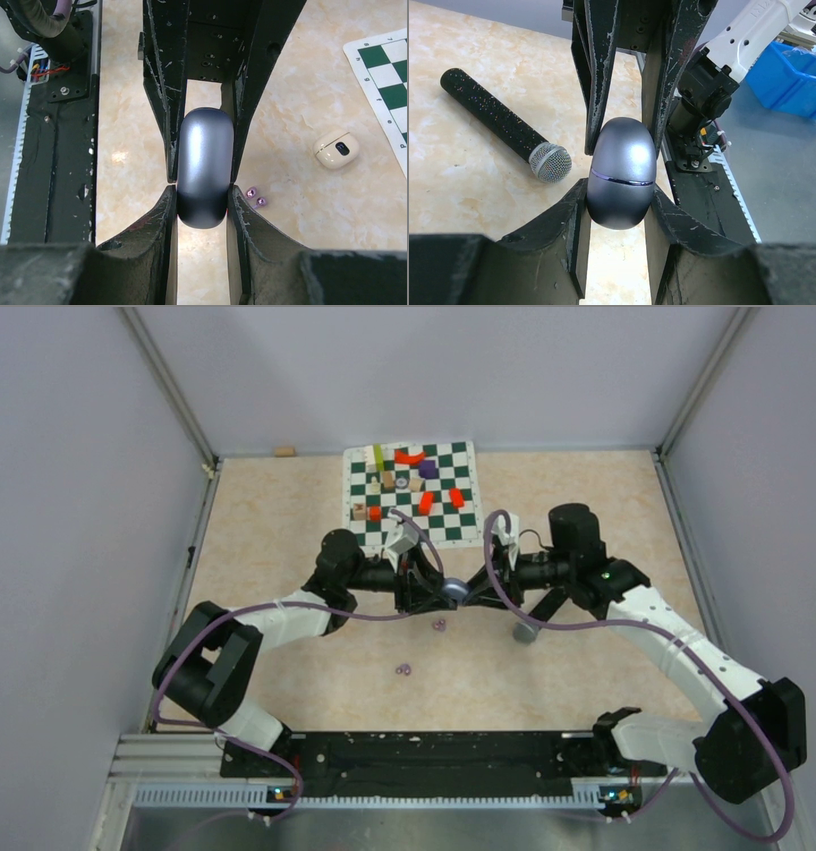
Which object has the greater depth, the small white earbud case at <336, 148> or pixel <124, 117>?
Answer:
pixel <124, 117>
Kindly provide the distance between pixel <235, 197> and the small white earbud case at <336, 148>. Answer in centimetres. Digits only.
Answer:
26.5
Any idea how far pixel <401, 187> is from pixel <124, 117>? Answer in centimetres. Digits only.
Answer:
39.6
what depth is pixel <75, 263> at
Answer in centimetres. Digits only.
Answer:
3.4
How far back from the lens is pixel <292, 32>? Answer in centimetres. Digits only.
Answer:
44.8
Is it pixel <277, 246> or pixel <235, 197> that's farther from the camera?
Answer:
pixel <235, 197>
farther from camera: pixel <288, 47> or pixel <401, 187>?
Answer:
pixel <288, 47>
